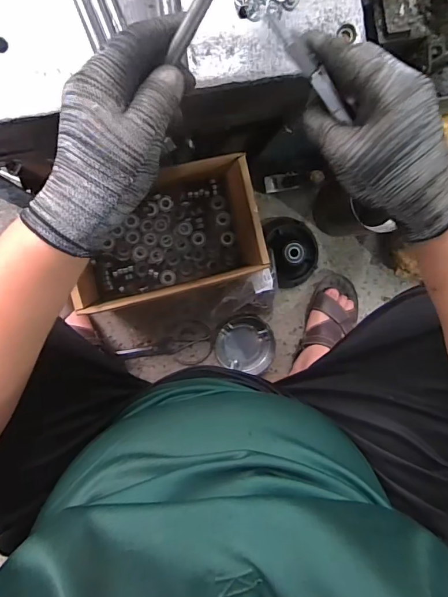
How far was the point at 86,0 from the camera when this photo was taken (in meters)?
0.359

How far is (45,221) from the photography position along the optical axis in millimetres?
277

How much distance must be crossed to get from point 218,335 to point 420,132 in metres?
0.636

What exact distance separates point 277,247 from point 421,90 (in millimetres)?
580

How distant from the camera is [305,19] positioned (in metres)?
0.401

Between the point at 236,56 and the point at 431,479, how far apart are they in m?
0.480

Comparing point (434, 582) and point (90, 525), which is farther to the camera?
point (90, 525)

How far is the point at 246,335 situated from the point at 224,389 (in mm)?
435

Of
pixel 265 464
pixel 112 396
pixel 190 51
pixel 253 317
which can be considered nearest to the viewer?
pixel 265 464

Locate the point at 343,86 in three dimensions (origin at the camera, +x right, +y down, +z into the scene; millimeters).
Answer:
(85, -150, 290)

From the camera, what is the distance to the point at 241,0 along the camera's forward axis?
0.388 meters

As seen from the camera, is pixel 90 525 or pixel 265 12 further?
pixel 265 12

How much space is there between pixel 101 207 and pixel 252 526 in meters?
0.250

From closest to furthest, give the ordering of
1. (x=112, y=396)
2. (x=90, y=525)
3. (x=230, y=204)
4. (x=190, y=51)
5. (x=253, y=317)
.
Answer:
1. (x=90, y=525)
2. (x=190, y=51)
3. (x=112, y=396)
4. (x=230, y=204)
5. (x=253, y=317)

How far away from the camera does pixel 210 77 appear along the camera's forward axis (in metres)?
0.389

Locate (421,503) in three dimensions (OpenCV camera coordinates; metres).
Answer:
(0.217, 0.225, 0.450)

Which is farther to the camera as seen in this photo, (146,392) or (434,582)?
(146,392)

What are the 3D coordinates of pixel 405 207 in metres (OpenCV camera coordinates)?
(0.131, -0.065, 0.294)

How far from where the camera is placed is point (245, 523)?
298 millimetres

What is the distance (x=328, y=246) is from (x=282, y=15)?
0.554m

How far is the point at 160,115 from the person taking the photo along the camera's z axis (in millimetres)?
266

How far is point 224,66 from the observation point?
1.286ft

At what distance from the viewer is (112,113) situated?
0.844ft
